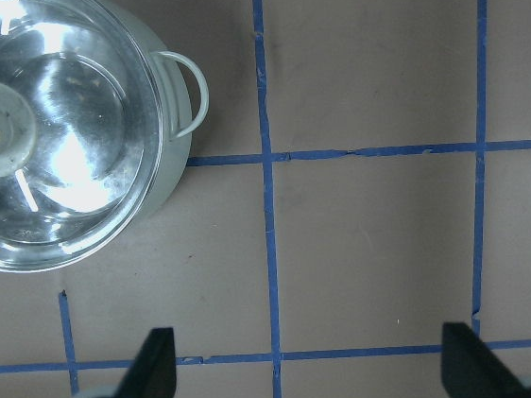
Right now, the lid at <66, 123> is 364 millimetres from the gripper tips.
